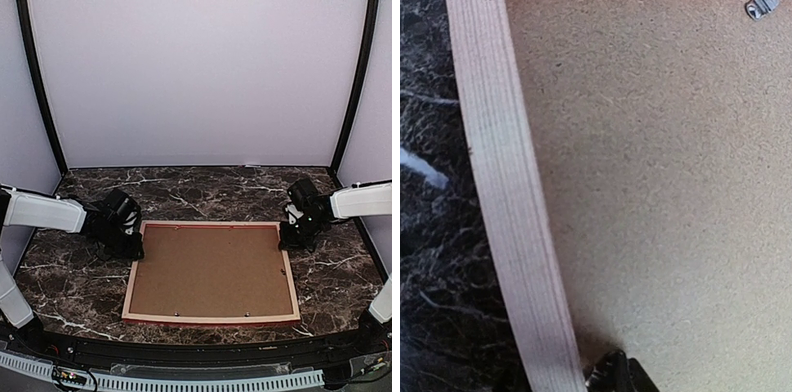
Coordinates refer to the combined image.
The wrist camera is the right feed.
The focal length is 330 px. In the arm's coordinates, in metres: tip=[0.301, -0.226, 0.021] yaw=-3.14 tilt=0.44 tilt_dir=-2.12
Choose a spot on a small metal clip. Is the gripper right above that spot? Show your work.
Small metal clip: at (599, 376)
Spot straight below the gripper: (573, 374)
Gap right in the picture: about 0.011 m
Gap up in the picture: about -0.007 m
Picture right, in the arm's axes = (cos(yaw), sin(yaw)) = (cos(-3.14), sin(-3.14)) = (-1.000, -0.002)
Picture up, in the arm's axes = (-sin(yaw), cos(yaw)) = (0.002, -1.000)
Move = gap right * picture right + gap up * picture up = 0.011 * (-1.000, -0.002) + (-0.007) * (0.002, -1.000) = (-0.011, 0.007) m
Target = tip + move = (0.301, -0.226) + (-0.011, 0.007) = (0.290, -0.219) m
Distance to move = sqrt((-0.011)^2 + 0.007^2) = 0.013 m
Lined up (within 0.02 m)? 0.013 < 0.02, so yes
